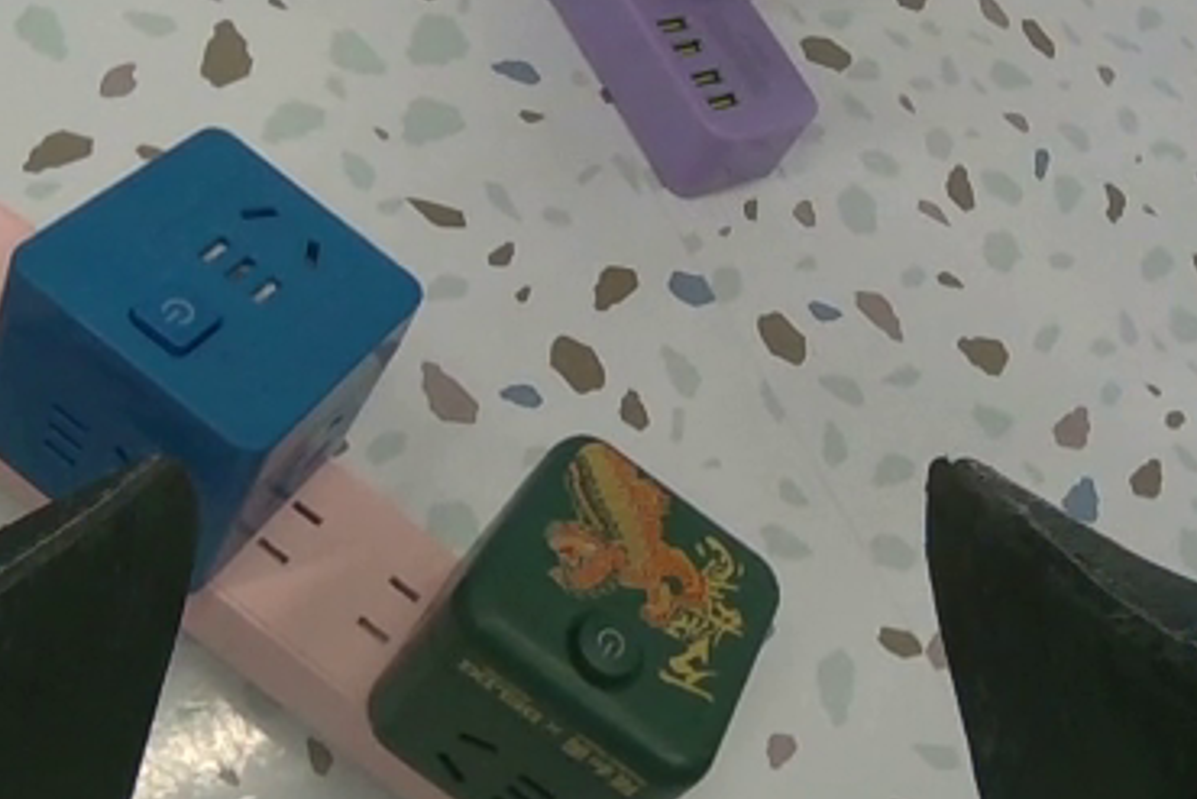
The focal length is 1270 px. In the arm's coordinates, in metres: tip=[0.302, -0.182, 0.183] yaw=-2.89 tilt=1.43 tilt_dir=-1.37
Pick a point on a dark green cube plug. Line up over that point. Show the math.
Dark green cube plug: pixel (574, 684)
Going straight down, the gripper lands at: (339, 764)
Gap right in the picture ≈ 0.029 m
Gap up in the picture ≈ 0.002 m
Picture right, in the arm's axes = (cos(yaw), sin(yaw)) = (cos(-2.89), sin(-2.89)) = (-0.969, -0.249)
Picture up, in the arm's axes = (-sin(yaw), cos(yaw)) = (0.249, -0.969)
Move = gap right × picture right + gap up × picture up = 0.029 × (-0.969, -0.249) + 0.002 × (0.249, -0.969) = (-0.028, -0.009) m
Goal = tip + move = (0.302, -0.182) + (-0.028, -0.009) = (0.274, -0.191) m
Distance to move = √((-0.028)² + (-0.009)²) = 0.029 m
Already lined up (within 0.02 m)? 0.029 ≥ 0.02, so no
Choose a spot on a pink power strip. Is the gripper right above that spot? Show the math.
Pink power strip: pixel (328, 590)
Going straight down, the gripper lands at: (339, 764)
Gap right in the picture ≈ -0.009 m
Gap up in the picture ≈ 0.033 m
Picture right, in the arm's axes = (cos(yaw), sin(yaw)) = (cos(-2.89), sin(-2.89)) = (-0.969, -0.249)
Picture up, in the arm's axes = (-sin(yaw), cos(yaw)) = (0.249, -0.969)
Move = gap right × picture right + gap up × picture up = -0.009 × (-0.969, -0.249) + 0.033 × (0.249, -0.969) = (0.017, -0.030) m
Goal = tip + move = (0.302, -0.182) + (0.017, -0.030) = (0.319, -0.212) m
Distance to move = √(0.017² + (-0.030)²) = 0.034 m
Lined up (within 0.02 m)? 0.034 ≥ 0.02, so no
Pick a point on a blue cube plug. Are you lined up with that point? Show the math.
Blue cube plug: pixel (198, 315)
Going straight down, the gripper lands at: (339, 764)
Gap right in the picture ≈ -0.045 m
Gap up in the picture ≈ 0.060 m
Picture right, in the arm's axes = (cos(yaw), sin(yaw)) = (cos(-2.89), sin(-2.89)) = (-0.969, -0.249)
Picture up, in the arm's axes = (-sin(yaw), cos(yaw)) = (0.249, -0.969)
Move = gap right × picture right + gap up × picture up = -0.045 × (-0.969, -0.249) + 0.060 × (0.249, -0.969) = (0.059, -0.047) m
Goal = tip + move = (0.302, -0.182) + (0.059, -0.047) = (0.361, -0.229) m
Distance to move = √(0.059² + (-0.047)²) = 0.075 m
Lined up (within 0.02 m)? 0.075 ≥ 0.02, so no
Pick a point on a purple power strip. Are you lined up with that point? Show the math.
Purple power strip: pixel (693, 69)
Going straight down, the gripper lands at: (339, 764)
Gap right in the picture ≈ 0.082 m
Gap up in the picture ≈ 0.212 m
Picture right, in the arm's axes = (cos(yaw), sin(yaw)) = (cos(-2.89), sin(-2.89)) = (-0.969, -0.249)
Picture up, in the arm's axes = (-sin(yaw), cos(yaw)) = (0.249, -0.969)
Move = gap right × picture right + gap up × picture up = 0.082 × (-0.969, -0.249) + 0.212 × (0.249, -0.969) = (-0.027, -0.226) m
Goal = tip + move = (0.302, -0.182) + (-0.027, -0.226) = (0.275, -0.408) m
Distance to move = √((-0.027)² + (-0.226)²) = 0.228 m
Lined up (within 0.02 m)? 0.228 ≥ 0.02, so no
